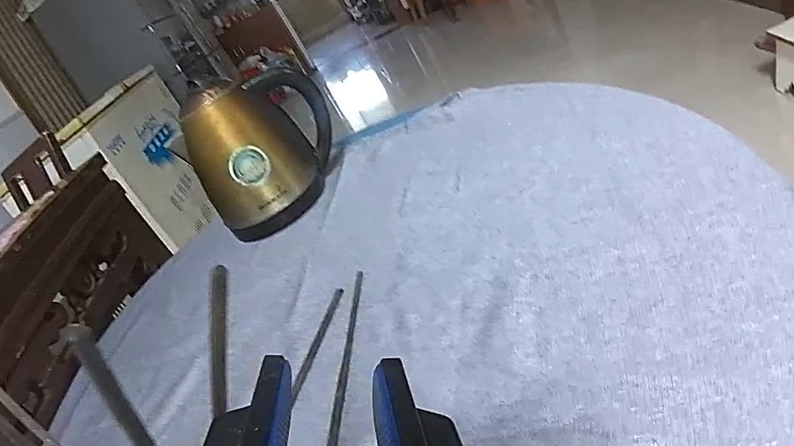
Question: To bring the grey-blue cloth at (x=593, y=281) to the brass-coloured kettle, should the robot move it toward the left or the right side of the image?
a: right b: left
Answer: b

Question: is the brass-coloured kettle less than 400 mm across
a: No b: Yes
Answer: b

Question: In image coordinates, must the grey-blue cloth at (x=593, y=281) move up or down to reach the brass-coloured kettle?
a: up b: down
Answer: a

